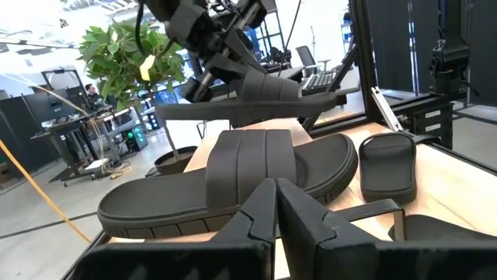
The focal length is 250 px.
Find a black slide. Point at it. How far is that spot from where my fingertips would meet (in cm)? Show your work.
Where the fingertips would meet: pixel (273, 186), depth ≈ 11.0 cm
Black slide: pixel (180, 204), depth ≈ 22.2 cm
Forward = object depth - fingertip depth = 22.2 - 11.0 = 11.2 cm
Right of the fingertips ≈ -7.2 cm
Down from the fingertips ≈ 3.6 cm
Distance = √(forward² + right² + down²) = √(11.2² + (-7.2)² + 3.6²) = 13.8 cm
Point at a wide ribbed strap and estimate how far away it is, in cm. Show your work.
Position in the image: (252, 156)
Edges: (205, 171), (295, 165)
Span in the image = √((295 - 205)² + (171 - 165)²) = 90 px
Real span ≈ 7.2 cm
Depth = focal length × real span / span in the image = 250 × 7.2 / 90 = 20.0 cm
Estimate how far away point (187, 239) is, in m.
0.216
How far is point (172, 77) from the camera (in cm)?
59.9
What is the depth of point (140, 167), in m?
3.775
